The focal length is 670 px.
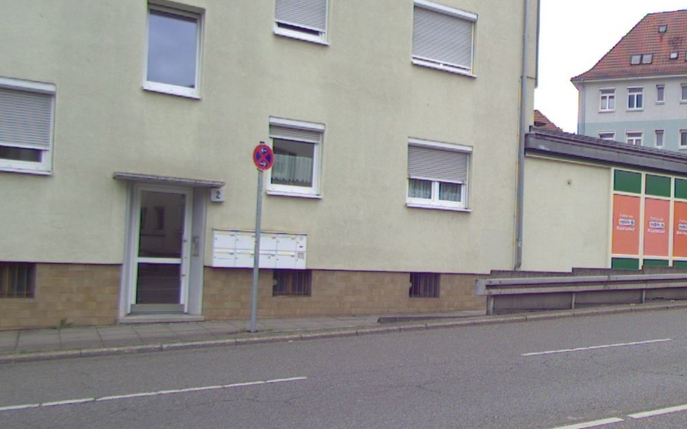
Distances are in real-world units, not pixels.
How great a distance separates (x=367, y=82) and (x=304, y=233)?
326 centimetres

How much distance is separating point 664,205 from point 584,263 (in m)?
5.17

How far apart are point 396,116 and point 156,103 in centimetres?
462

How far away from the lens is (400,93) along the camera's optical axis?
14.1 metres

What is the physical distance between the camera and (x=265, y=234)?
1281 centimetres

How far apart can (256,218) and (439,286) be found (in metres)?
4.21

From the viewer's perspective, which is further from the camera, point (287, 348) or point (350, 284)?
point (350, 284)

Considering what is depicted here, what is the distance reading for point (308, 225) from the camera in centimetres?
1326

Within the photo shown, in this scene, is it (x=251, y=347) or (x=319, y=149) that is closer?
(x=251, y=347)

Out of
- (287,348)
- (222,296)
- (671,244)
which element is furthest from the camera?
(671,244)

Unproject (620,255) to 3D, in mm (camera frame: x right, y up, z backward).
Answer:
(7215, -1017, -16584)

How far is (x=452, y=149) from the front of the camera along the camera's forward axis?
14.7 m

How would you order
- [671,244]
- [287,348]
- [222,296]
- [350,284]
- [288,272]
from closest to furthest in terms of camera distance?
1. [287,348]
2. [222,296]
3. [350,284]
4. [288,272]
5. [671,244]

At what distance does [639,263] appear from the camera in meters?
14.4

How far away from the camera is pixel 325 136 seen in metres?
13.4

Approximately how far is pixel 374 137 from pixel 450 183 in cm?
217

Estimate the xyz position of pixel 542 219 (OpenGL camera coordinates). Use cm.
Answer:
(477, -10, -1560)

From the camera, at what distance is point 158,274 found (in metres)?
14.2

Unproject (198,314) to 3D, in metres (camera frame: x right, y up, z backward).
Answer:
(-2.50, -1.70, -12.36)

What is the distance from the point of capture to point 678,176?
17511 mm

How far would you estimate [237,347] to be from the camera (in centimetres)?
944

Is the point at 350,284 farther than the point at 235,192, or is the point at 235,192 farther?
the point at 350,284

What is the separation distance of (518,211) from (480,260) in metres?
1.51
